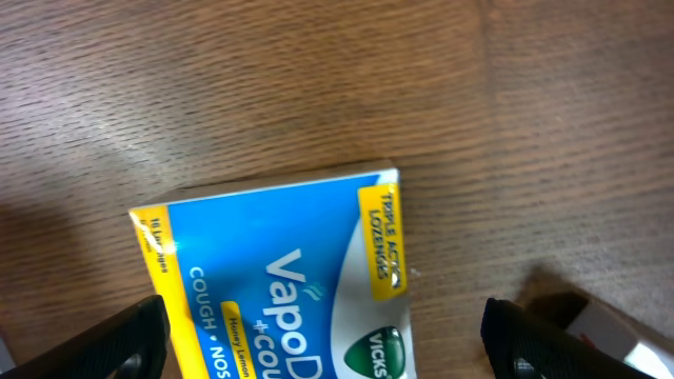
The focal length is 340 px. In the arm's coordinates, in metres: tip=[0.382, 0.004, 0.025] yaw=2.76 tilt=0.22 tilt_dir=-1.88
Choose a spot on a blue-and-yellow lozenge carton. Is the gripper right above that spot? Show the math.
Blue-and-yellow lozenge carton: pixel (275, 252)
Going straight down, the gripper lands at: (333, 301)
Error right in the image ≈ -0.017 m
Error up in the image ≈ 0.015 m
Image right, in the arm's axes = (cos(yaw), sin(yaw)) = (cos(2.76), sin(2.76)) = (-0.928, 0.372)
Image up, in the arm's axes = (-sin(yaw), cos(yaw)) = (-0.372, -0.928)
Move = error right × image right + error up × image up = -0.017 × (-0.928, 0.372) + 0.015 × (-0.372, -0.928) = (0.010, -0.020) m
Target = tip + move = (0.382, 0.004) + (0.010, -0.020) = (0.392, -0.016) m
Distance to move = √(0.010² + (-0.020)²) = 0.022 m
Lined up (within 0.02 m)? 0.022 ≥ 0.02, so no
